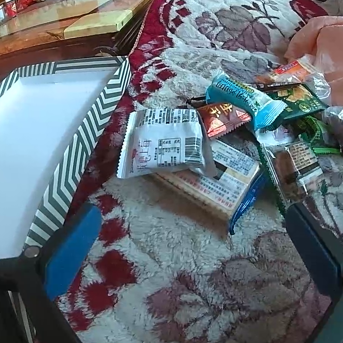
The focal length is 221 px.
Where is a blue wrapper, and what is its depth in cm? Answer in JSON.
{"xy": [245, 100], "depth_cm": 20.6}
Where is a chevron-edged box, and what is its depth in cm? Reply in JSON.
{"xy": [82, 141], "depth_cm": 17.0}
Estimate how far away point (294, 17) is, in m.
0.443
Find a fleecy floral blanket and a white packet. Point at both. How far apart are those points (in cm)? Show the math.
Fleecy floral blanket: at (196, 271), depth ≈ 13.9 cm
White packet: at (164, 145), depth ≈ 16.3 cm
Difference across the image ≈ 9.3 cm
Depth difference = 16.3 - 13.9 = 2.4 cm
Total distance = √(difference across the image² + depth difference²) = √(9.3² + 2.4²) = 9.6 cm
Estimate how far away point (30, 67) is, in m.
0.271
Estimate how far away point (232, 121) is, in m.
0.195
